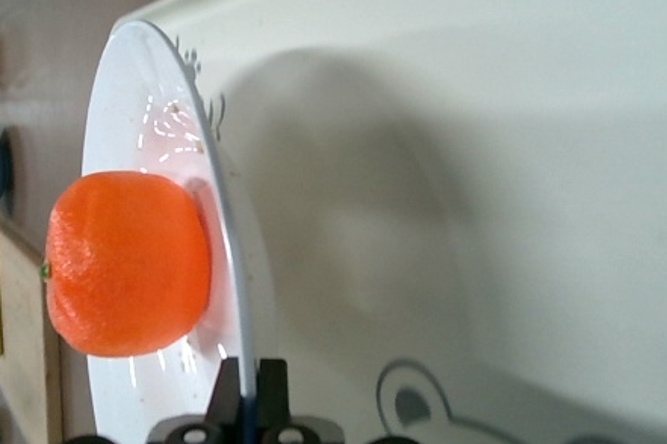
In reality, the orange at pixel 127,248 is 6 centimetres wide.
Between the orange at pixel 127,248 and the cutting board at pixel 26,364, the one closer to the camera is the orange.
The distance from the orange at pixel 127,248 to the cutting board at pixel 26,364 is 56 centimetres.
